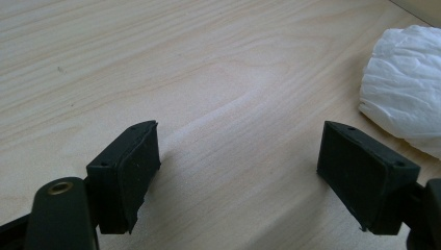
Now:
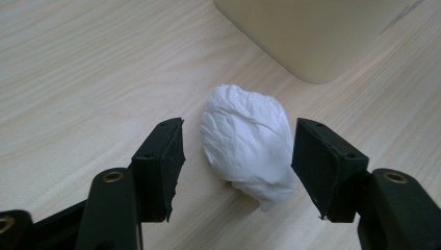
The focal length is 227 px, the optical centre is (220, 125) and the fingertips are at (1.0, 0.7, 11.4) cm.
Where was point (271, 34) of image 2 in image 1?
out of view
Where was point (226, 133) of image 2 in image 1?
[425, 75]
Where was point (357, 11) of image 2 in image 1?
out of view
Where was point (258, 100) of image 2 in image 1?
out of view
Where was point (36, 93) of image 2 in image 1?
[154, 34]
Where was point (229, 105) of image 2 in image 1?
[425, 43]
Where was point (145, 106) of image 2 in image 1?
[275, 57]
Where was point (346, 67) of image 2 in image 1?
out of view
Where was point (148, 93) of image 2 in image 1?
[276, 44]
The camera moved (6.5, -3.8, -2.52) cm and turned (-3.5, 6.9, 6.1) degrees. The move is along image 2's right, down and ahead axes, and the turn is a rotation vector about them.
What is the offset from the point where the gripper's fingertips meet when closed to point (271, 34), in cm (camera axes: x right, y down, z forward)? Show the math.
Same point in image 1: out of view, so can't triangulate
Depth ≈ 17.1 cm
Right of the camera = (x - centre x) · depth / focal length = (271 - 220) · 17.1 / 227 = 3.8 cm
Down from the camera = (y - centre y) · depth / focal length = (34 - 125) · 17.1 / 227 = -6.9 cm
Offset = (right, down, depth) - fingertips = (3.8, -6.9, 17.1) - (1.0, 0.7, 11.4) = (2.8, -7.6, 5.7) cm
Is that point where the fingertips would close? no
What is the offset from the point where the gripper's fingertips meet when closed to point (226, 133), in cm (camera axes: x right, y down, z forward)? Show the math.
Same point in image 1: (425, 75)
Lens distortion: small
Without the rotation = (425, 75) rotated by (3.5, -6.9, -6.1) degrees = (377, 47)
Parallax in x = 377 - 226 = 151 px
Pixels from centre = 377 - 220 = 157 px
Depth = (focal length · move right - pixels from centre · move ahead) / parallax = (227 · 6.5 - 157 · (-2.52)) / 151 = (1475.5 - (-395.64)) / 151 = 1871.14 / 151 = 12.4 cm
Right of the camera = (x - centre x) · depth / focal length = (226 - 220) · 12.4 / 227 = 0.3 cm
Down from the camera = (y - centre y) · depth / focal length = (133 - 125) · 12.4 / 227 = 0.4 cm
Offset = (right, down, depth) - fingertips = (0.3, 0.4, 12.4) - (1.0, 0.7, 11.4) = (-0.7, -0.3, 1.0) cm
Is that point where the fingertips would close? maybe
